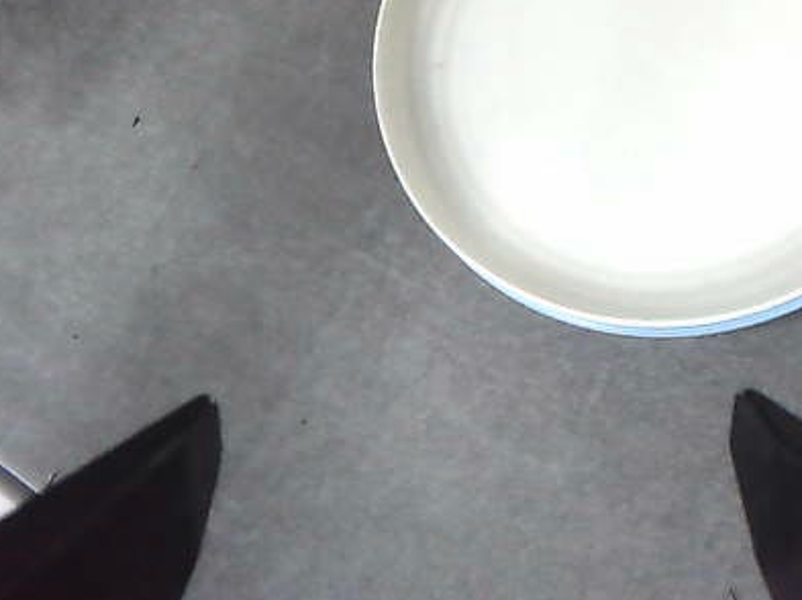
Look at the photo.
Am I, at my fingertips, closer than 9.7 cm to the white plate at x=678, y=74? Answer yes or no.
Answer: no
